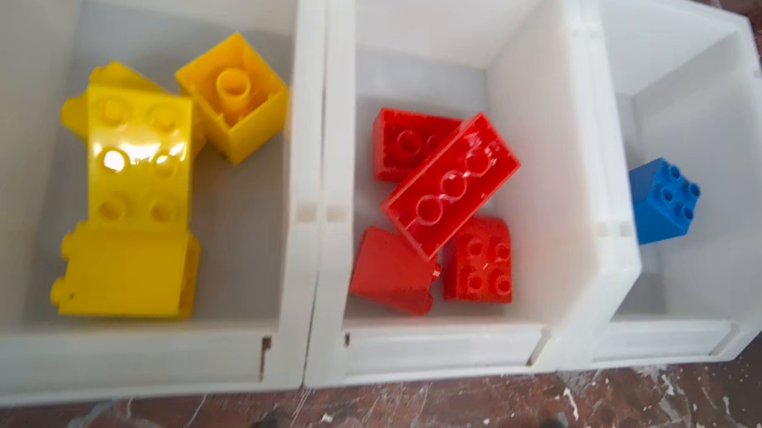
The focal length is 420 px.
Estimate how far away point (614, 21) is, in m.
0.230
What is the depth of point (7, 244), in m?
0.157
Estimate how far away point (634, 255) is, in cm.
17.6
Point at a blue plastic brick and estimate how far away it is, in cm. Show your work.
Pixel: (666, 196)
Opposite edges: (661, 159), (672, 237)
Size in the image = √((672 - 661)² + (237 - 159)²) = 79 px
True size ≈ 4.3 cm
Distance = focal length × true size / size in the image = 420 × 4.3 / 79 = 22.9 cm
